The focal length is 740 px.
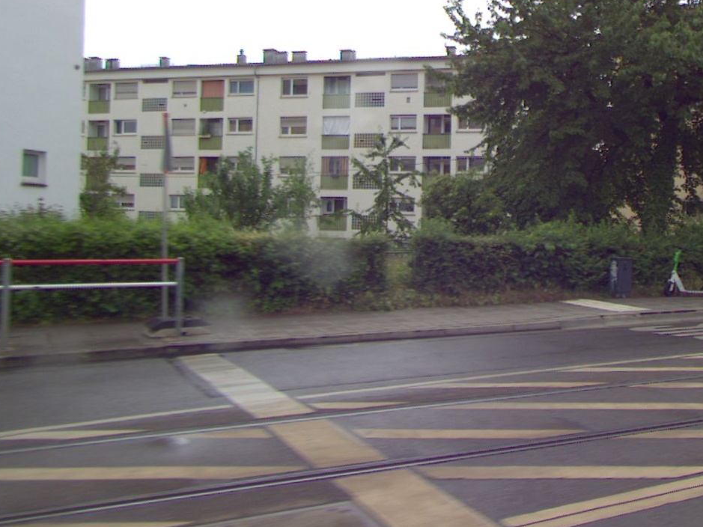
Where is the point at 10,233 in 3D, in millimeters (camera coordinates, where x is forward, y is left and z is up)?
(11521, 4980, 448)

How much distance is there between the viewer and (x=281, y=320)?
11.3 m

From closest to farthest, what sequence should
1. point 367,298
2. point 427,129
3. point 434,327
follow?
point 434,327 → point 367,298 → point 427,129

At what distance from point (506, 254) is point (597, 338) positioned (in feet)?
18.0

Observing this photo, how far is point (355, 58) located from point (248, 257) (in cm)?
4060

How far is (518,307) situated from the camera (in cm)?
1295

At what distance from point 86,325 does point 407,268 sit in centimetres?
663

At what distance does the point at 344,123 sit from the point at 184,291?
40.7 m

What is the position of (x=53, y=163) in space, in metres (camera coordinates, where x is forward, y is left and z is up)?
(20.46, 7.82, 2.58)

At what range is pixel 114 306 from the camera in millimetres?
12189

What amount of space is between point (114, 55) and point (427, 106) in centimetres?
3011

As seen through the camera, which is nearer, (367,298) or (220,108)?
(367,298)

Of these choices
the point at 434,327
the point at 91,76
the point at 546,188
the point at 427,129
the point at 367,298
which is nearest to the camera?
the point at 434,327

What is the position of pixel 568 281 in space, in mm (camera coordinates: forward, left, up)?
(16068, -4851, -407)

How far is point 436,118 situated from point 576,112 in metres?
35.4

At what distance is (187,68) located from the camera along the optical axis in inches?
2216

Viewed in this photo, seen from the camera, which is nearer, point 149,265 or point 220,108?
point 149,265

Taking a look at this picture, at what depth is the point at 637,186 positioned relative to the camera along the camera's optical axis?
23.5 m

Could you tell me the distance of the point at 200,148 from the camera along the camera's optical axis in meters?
56.3

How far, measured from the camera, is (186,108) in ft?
185

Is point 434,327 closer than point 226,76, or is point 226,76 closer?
point 434,327

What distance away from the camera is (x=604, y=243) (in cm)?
1772

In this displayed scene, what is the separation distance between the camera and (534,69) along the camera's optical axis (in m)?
18.1
